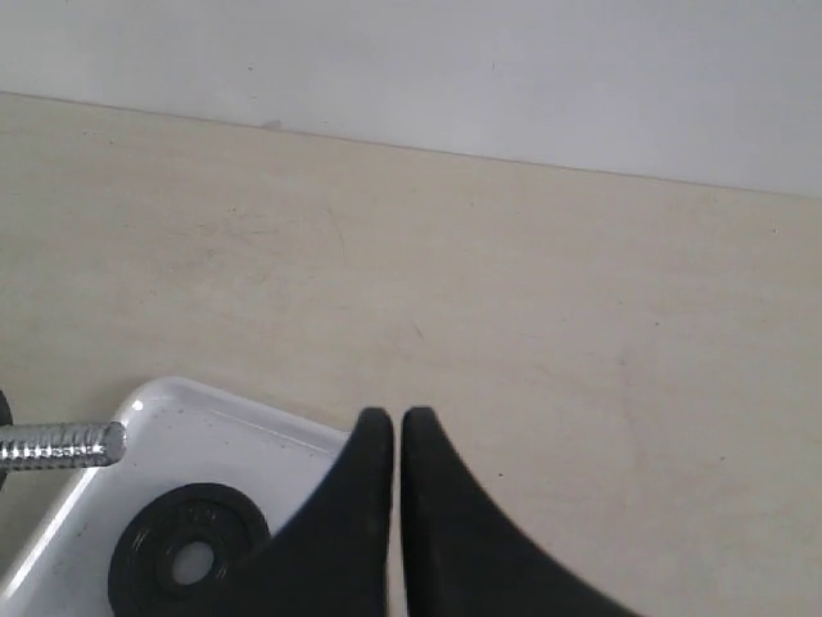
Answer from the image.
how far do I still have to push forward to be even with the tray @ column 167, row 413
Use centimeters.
28 centimeters.
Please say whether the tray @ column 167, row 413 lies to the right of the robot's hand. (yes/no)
No.
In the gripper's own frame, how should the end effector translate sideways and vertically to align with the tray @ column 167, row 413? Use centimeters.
Left: 16 centimeters, down: 17 centimeters.
